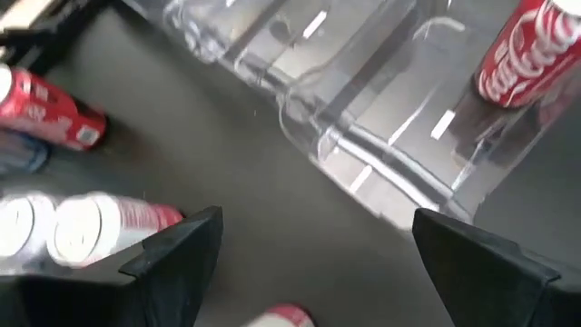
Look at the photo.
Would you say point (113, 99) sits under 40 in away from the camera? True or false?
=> True.
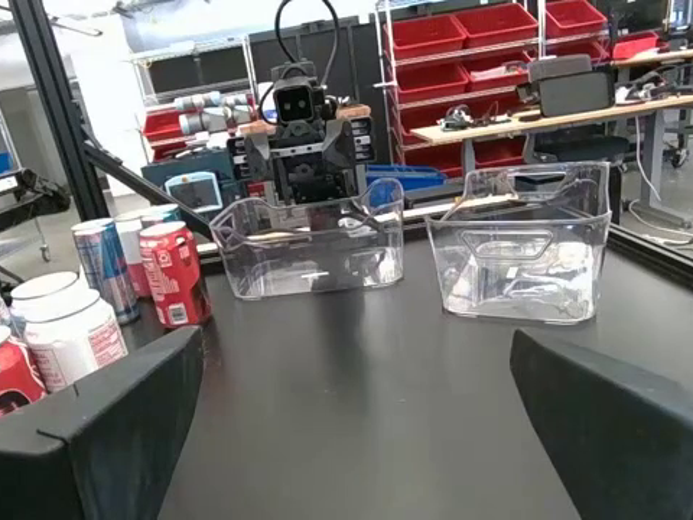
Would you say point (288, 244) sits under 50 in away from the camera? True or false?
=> True.
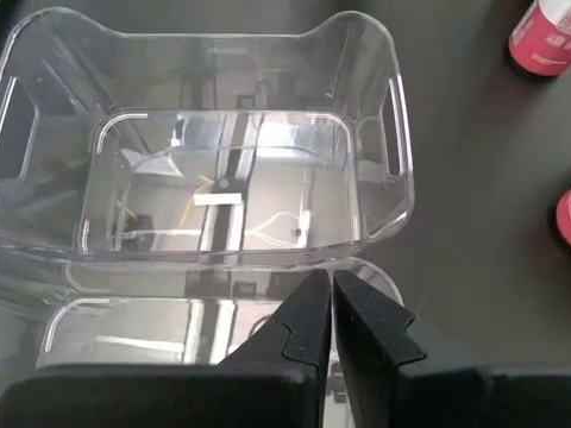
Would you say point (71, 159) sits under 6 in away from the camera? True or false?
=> False.
